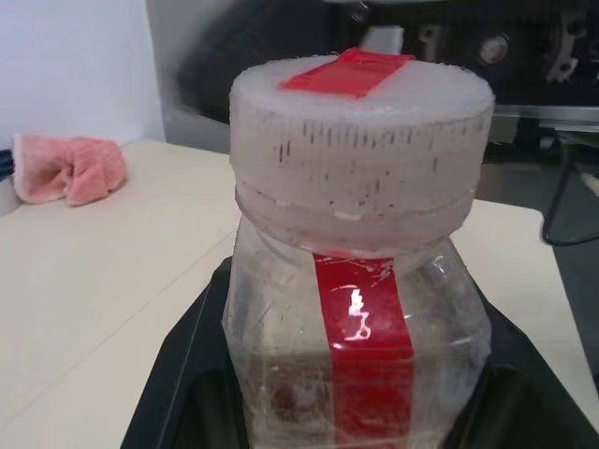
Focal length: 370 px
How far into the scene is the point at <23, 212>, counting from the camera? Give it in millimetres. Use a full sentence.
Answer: From where the picture was taken, the point at <23, 212> is about 536 millimetres away.
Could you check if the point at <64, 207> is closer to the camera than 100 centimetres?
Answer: yes
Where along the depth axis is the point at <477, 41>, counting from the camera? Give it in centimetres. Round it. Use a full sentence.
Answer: The range from the camera to the point at <477, 41> is 9 centimetres.
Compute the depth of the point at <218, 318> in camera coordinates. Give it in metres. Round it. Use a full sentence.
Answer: The distance from the camera to the point at <218, 318> is 0.07 metres.
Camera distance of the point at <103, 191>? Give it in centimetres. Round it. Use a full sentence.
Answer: The distance from the camera to the point at <103, 191> is 57 centimetres.
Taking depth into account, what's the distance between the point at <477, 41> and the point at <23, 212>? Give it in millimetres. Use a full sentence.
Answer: The point at <23, 212> lies at a distance from the point at <477, 41> of about 633 millimetres.
